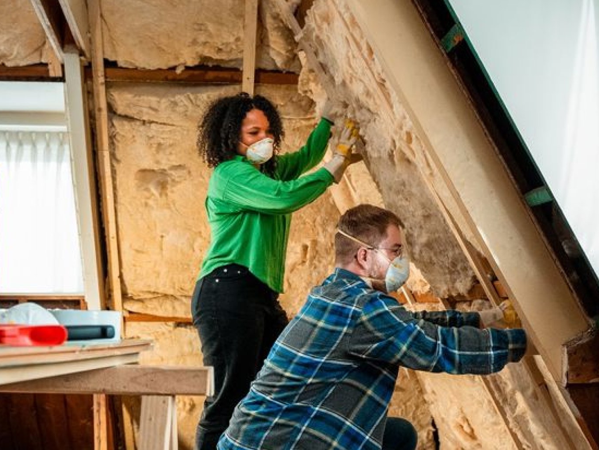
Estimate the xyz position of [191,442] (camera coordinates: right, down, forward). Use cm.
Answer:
(-54, 110, 426)

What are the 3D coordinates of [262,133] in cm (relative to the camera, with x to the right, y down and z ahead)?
(-13, -31, 284)

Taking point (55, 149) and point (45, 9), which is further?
point (55, 149)

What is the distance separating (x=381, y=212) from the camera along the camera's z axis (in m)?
2.12

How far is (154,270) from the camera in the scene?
161 inches

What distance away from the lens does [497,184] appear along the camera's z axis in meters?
1.98

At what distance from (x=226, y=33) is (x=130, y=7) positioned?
0.41 metres

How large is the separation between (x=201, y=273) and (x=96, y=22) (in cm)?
141

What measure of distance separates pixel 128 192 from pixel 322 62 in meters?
1.25

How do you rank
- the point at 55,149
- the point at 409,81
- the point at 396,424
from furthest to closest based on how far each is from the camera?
the point at 55,149 > the point at 396,424 > the point at 409,81

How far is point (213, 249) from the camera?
2719 mm

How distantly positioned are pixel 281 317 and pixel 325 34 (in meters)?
1.00

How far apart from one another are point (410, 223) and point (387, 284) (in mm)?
744

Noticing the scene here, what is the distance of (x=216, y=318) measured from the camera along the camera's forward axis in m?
2.56

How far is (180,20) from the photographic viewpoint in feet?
11.8

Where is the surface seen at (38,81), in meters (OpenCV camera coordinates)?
(-1.16, -0.64, 3.79)

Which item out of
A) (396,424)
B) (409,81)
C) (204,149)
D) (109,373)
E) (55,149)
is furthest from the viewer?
(55,149)

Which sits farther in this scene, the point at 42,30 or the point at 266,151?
the point at 42,30

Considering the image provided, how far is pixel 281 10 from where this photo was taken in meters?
3.41

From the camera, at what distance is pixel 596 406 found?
6.48 ft

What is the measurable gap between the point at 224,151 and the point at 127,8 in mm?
1030

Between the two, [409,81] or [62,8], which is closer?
[409,81]

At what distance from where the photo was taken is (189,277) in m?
4.11
